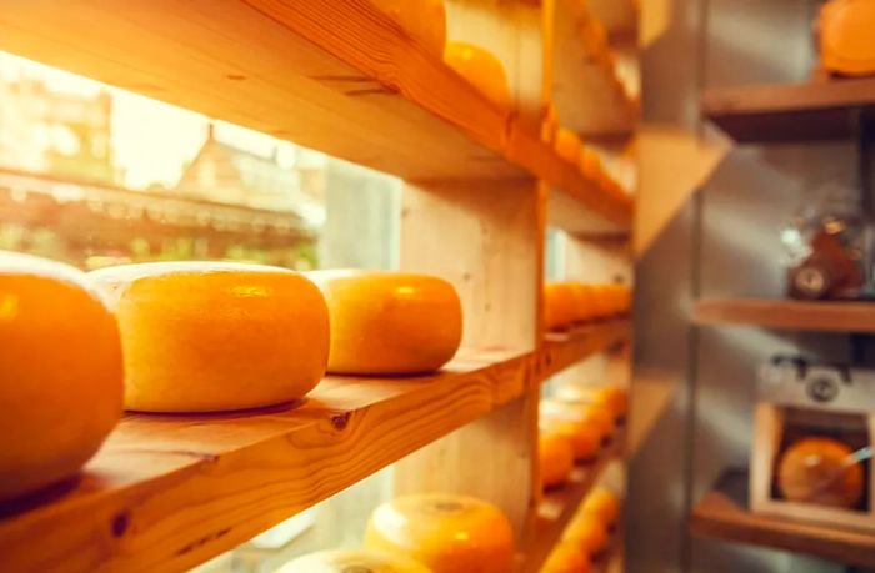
Distance from camera to the surface at (x=165, y=328): does it exceed 300 centimetres? Reply YES or NO. -> NO
which one closer to camera, the round yellow cheese at (x=216, y=335) or the surface at (x=501, y=291)? -> the round yellow cheese at (x=216, y=335)
which one is more distant the surface at (x=76, y=175) or the blurred glass jar -> the blurred glass jar
the depth at the surface at (x=665, y=41)? -> 332 centimetres
If I drew a straight line from the surface at (x=665, y=41) to the blurred glass jar at (x=829, y=246), how long would it be? -> 78 centimetres
